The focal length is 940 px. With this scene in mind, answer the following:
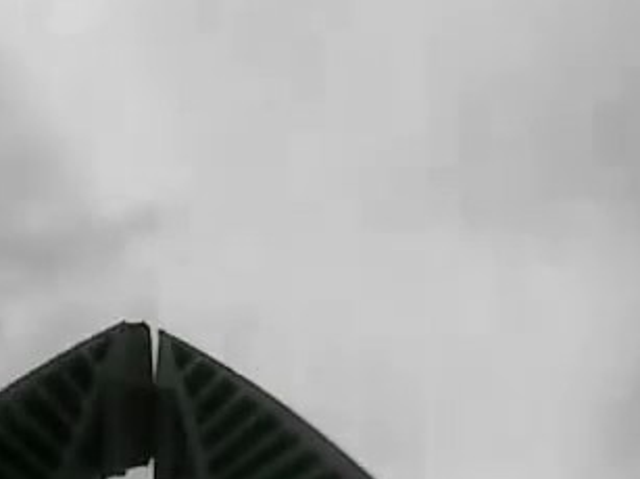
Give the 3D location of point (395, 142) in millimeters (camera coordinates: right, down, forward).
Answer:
(12, -15, 148)

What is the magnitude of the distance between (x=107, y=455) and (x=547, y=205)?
0.081m

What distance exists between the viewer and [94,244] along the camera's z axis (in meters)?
0.152

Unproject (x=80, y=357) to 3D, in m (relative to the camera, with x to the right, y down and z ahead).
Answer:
(-0.030, 0.015, 0.118)

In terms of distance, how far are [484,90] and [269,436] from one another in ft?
0.220

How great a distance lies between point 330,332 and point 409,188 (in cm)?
2.9

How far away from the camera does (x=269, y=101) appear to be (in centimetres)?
14.3

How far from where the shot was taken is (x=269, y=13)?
13.7 centimetres

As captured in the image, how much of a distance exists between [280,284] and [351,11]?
47mm

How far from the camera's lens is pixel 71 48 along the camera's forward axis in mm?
137

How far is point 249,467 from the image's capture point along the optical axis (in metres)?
0.100

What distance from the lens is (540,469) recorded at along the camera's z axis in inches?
7.10

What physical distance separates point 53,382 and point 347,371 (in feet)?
0.219

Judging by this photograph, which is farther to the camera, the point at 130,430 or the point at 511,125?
the point at 511,125

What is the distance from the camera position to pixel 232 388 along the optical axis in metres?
0.115

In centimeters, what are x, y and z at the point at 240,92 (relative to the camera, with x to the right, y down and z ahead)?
(-1.2, -2.2, 14.2)

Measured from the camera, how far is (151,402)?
4.63 inches

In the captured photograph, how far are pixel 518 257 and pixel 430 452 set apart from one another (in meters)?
0.042

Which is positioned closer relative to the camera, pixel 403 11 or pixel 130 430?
pixel 130 430

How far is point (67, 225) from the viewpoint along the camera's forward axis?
0.150 meters

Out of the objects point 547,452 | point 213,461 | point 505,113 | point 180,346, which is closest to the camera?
point 213,461

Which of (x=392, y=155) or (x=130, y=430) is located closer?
(x=130, y=430)

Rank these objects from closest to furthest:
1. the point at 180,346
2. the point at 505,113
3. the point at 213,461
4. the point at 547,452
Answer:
the point at 213,461 < the point at 180,346 < the point at 505,113 < the point at 547,452
